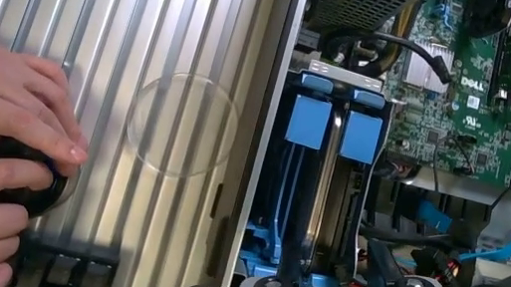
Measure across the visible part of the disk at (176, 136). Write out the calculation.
Physical size ≈ 9.4 cm
Opposite edges: (159, 172), (206, 78)
Size in the image = √((206 - 159)² + (172 - 78)²) = 105 px
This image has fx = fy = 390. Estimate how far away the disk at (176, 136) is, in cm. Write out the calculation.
Distance from the camera = focal length · physical size / size in the image = 390 · 9.4 / 105 = 34.9 cm
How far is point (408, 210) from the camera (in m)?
0.295
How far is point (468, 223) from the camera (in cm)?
30.4
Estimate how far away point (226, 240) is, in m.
0.193
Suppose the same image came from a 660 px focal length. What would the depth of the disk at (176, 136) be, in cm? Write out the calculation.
Distance from the camera = focal length · physical size / size in the image = 660 · 9.4 / 105 = 59.1 cm
